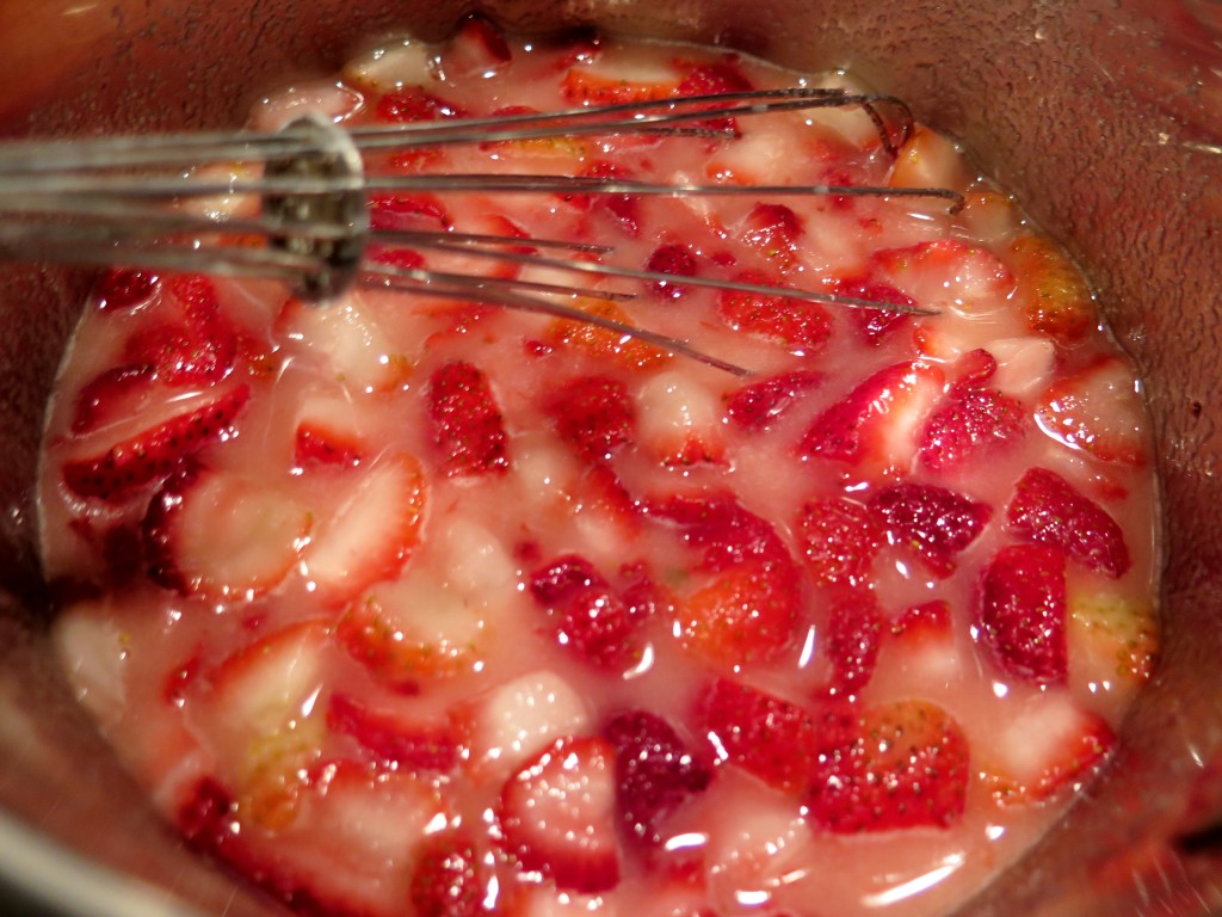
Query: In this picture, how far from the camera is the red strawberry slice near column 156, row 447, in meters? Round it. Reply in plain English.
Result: From the viewpoint of this photo, the red strawberry slice near column 156, row 447 is 0.25 metres away.
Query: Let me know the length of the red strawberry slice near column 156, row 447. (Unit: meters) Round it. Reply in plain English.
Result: The actual length of the red strawberry slice near column 156, row 447 is close to 0.03 metres.
